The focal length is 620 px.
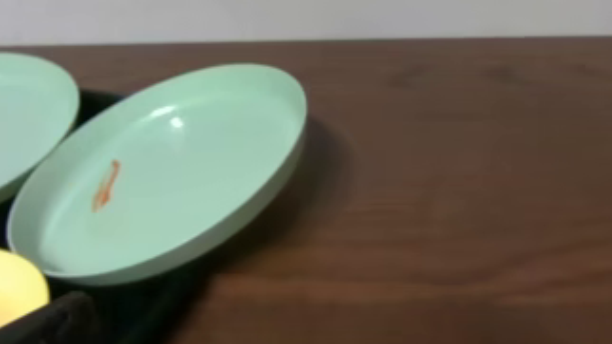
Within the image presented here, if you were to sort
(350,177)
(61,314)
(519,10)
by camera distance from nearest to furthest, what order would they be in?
(61,314)
(350,177)
(519,10)

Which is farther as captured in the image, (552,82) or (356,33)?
(356,33)

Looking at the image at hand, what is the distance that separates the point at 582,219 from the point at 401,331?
13.6 centimetres

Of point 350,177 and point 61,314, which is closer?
point 61,314

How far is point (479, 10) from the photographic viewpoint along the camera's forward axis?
0.559m

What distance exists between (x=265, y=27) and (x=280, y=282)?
12.83 inches

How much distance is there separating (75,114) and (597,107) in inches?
15.12

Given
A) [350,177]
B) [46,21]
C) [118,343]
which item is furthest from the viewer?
[46,21]

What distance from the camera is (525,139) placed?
0.431 m

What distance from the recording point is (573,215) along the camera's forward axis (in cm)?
35.8

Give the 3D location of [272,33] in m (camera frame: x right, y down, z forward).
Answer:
(-0.030, -0.135, 0.603)

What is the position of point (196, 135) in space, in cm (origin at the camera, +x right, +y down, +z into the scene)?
(-7.1, -2.5, 42.7)

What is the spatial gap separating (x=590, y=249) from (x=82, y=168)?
318mm

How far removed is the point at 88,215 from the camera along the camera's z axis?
38.9 cm

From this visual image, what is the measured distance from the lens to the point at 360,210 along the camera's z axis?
387 millimetres

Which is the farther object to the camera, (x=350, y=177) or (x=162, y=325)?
(x=350, y=177)

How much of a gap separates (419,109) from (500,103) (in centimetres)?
6.6

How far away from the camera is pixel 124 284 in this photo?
0.325m

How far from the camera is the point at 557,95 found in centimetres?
47.4

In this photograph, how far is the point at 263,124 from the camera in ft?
1.320

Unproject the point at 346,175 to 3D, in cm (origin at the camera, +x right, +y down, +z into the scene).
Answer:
(2.9, 0.2, 41.7)

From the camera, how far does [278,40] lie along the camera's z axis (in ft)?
1.997

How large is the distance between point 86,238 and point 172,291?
7.4cm
